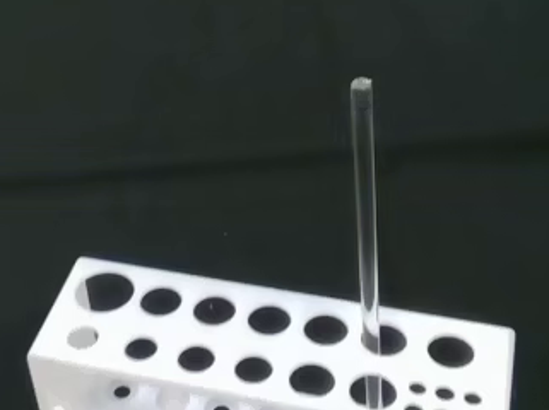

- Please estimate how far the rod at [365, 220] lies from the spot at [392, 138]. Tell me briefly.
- About 337mm.
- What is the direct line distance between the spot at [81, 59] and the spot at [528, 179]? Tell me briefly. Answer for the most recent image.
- About 372mm.
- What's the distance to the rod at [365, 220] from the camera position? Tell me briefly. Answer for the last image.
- Around 447mm.
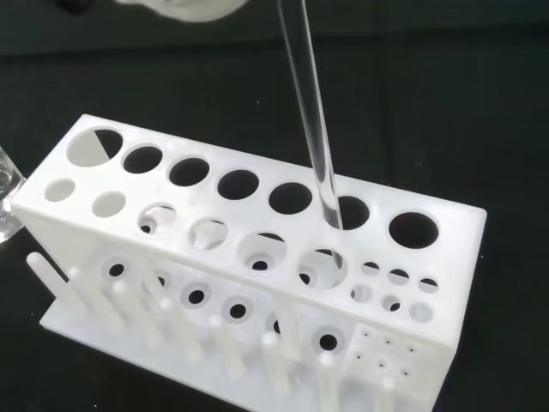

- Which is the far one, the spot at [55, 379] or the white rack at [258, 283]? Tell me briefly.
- The spot at [55, 379] is the farther one.
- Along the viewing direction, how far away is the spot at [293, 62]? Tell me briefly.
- Estimated at 168mm.
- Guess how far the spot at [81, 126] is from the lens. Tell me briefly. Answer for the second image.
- Approximately 303mm.
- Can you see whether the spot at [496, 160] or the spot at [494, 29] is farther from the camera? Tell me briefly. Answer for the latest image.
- Probably the spot at [494, 29].
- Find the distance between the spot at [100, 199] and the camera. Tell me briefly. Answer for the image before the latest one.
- The camera is 727mm from the spot at [100, 199].
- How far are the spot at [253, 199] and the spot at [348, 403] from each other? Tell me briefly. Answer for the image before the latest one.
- Somewhere around 264mm.
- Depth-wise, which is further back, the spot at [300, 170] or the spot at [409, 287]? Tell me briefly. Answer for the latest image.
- The spot at [300, 170] is the farther one.
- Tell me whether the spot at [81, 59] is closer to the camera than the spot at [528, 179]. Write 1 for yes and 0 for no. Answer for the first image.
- 0
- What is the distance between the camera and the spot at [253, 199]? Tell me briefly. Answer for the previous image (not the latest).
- Looks like 726mm.
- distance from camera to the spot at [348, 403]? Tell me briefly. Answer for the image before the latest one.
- Around 485mm.
